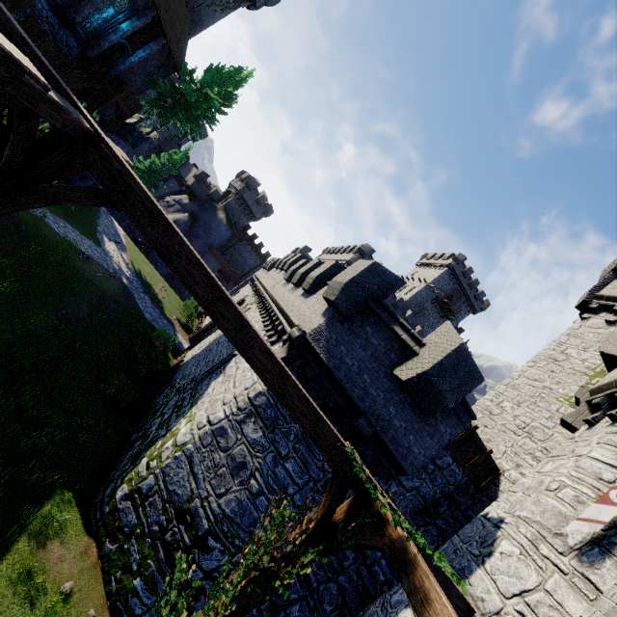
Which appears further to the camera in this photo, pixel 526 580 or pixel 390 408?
pixel 390 408

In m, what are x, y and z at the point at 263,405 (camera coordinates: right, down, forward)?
(-1.39, 2.99, 9.53)

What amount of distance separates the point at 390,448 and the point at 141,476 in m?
7.62

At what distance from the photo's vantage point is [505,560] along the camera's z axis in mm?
6020

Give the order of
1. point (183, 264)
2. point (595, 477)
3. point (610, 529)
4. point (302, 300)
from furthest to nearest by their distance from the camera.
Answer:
1. point (302, 300)
2. point (595, 477)
3. point (610, 529)
4. point (183, 264)

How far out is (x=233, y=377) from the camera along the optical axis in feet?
38.5

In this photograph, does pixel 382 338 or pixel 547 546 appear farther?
pixel 382 338

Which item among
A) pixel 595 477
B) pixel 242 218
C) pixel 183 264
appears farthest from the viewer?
pixel 242 218

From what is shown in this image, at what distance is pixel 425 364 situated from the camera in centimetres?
786

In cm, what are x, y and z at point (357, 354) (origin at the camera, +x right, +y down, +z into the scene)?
(142, 134, 902)

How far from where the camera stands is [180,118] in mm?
27344

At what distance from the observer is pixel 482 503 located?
403 inches

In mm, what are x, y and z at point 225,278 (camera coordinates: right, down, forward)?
(-13845, -5042, 51219)

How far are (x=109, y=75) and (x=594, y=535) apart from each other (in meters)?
35.9

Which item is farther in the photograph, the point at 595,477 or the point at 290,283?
the point at 290,283

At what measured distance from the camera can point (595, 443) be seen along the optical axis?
7121 mm

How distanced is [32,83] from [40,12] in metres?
24.4

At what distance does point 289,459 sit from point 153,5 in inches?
1204

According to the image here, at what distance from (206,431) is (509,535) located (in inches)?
317

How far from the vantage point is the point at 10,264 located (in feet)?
38.4

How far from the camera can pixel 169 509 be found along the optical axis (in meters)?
8.85

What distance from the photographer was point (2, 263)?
1135 centimetres

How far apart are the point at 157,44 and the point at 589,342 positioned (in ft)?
114
